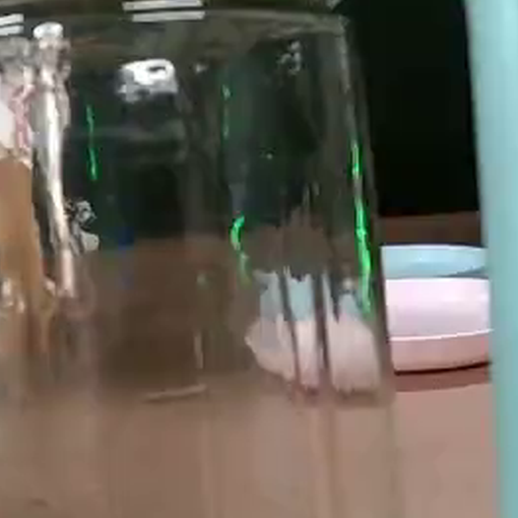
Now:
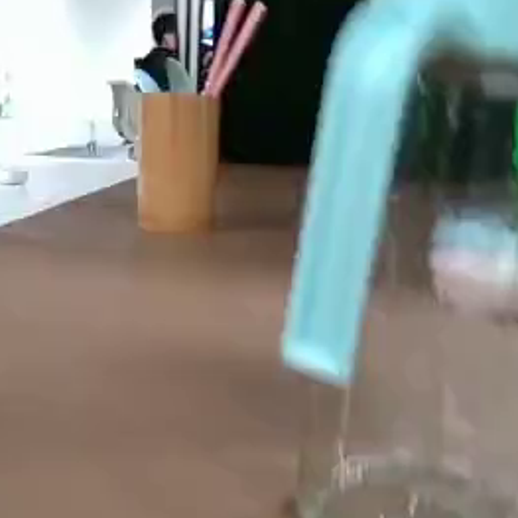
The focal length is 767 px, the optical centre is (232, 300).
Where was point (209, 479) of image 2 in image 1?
out of view
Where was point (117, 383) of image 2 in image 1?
out of view
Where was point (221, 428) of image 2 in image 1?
out of view
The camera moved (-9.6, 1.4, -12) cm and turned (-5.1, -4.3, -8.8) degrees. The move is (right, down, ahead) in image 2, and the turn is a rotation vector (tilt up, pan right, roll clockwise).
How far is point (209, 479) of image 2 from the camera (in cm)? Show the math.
Same point in image 1: out of view, so can't triangulate
Depth ~ 29.0 cm
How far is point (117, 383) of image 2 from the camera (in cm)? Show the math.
Same point in image 1: out of view, so can't triangulate
Depth ~ 37.8 cm
